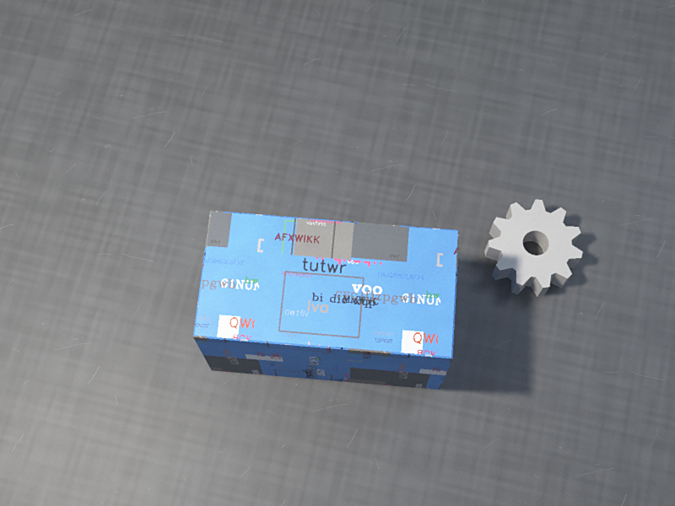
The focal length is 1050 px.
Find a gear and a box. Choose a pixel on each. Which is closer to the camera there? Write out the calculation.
Gear: at (539, 233), depth: about 60.5 cm
Box: at (327, 299), depth: about 52.8 cm
Comparison: 52.8 < 60.5
Answer: box
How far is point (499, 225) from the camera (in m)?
0.604
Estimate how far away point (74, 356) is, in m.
0.599
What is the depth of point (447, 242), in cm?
53.7
